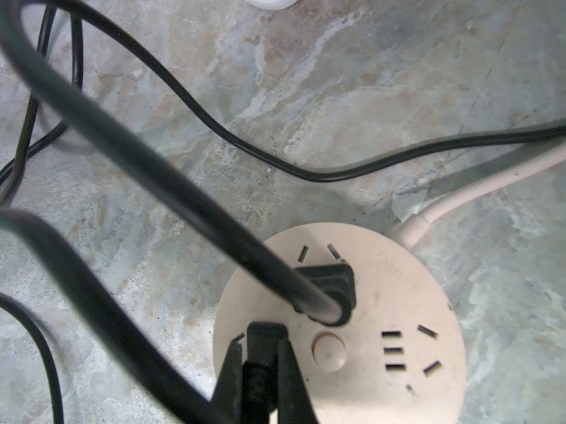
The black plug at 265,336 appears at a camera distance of 3.8 inches.
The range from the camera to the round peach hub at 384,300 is 4.1 inches.
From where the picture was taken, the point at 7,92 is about 6.1 inches away.
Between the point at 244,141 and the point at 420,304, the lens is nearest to the point at 420,304.
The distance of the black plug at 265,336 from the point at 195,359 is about 2.7 inches.
